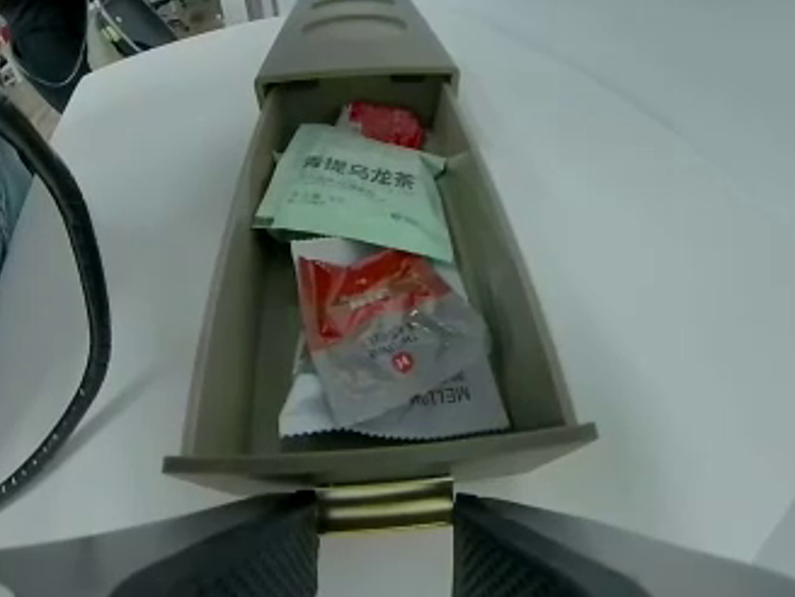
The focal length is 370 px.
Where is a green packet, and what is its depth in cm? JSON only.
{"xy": [355, 192], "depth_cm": 16.5}
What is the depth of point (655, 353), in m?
0.17
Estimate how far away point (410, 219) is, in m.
0.16
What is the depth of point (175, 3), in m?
2.72
